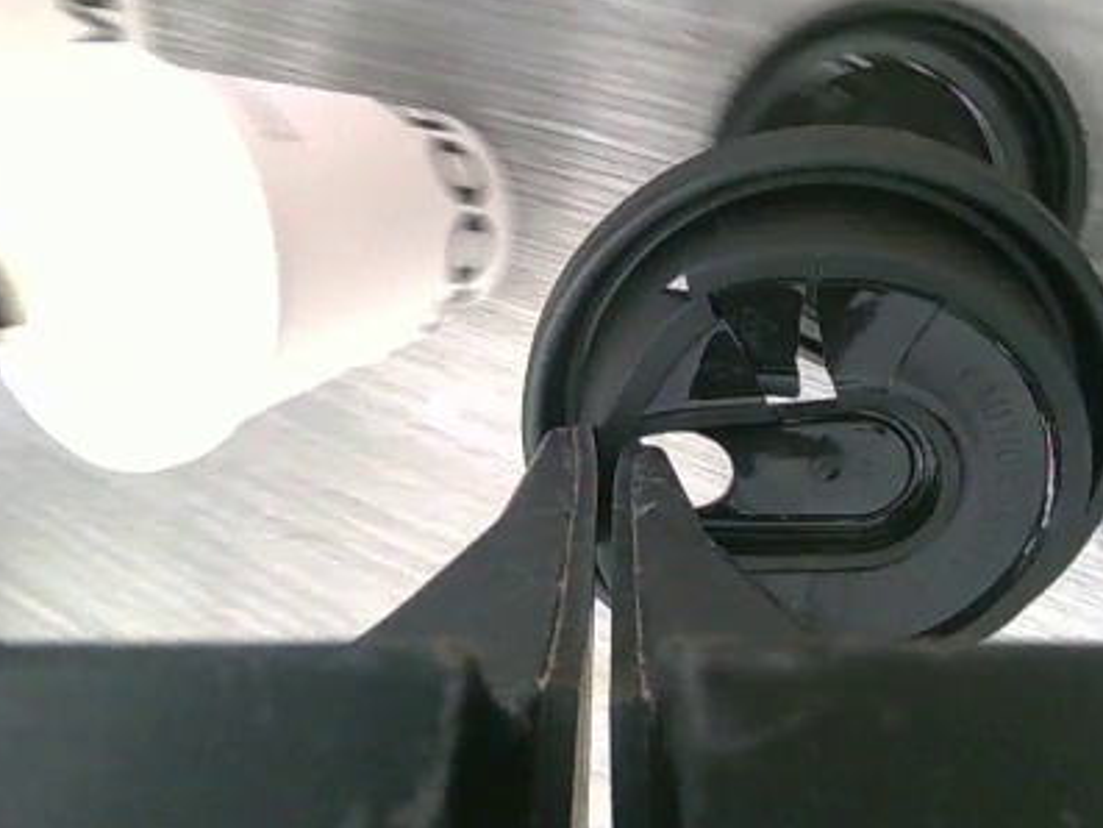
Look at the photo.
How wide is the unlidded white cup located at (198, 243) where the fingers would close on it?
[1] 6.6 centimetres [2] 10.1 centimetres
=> 2
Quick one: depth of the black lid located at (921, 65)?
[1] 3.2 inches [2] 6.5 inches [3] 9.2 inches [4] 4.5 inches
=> 3
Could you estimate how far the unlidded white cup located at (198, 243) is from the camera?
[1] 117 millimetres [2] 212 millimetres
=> 2
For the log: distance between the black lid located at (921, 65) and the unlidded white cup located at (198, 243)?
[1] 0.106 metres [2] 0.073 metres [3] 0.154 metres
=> 3
